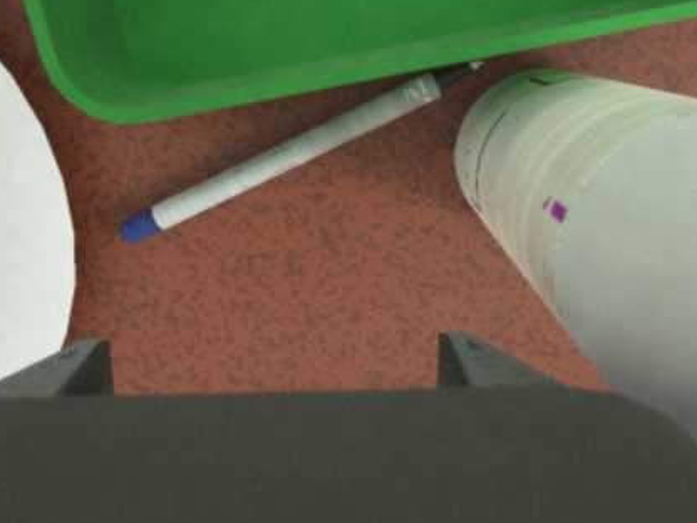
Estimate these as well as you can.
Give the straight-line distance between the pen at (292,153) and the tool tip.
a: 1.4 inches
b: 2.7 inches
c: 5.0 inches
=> b
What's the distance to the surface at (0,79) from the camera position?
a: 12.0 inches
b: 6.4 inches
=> b
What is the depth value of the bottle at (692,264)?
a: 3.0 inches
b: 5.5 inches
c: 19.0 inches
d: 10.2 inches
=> a
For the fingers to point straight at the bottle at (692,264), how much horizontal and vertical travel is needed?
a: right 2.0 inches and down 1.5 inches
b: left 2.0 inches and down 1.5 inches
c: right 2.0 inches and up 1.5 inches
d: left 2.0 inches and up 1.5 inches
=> c
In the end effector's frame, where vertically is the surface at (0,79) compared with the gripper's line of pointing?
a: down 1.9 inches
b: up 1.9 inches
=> b
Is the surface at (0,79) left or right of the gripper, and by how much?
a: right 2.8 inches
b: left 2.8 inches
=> b
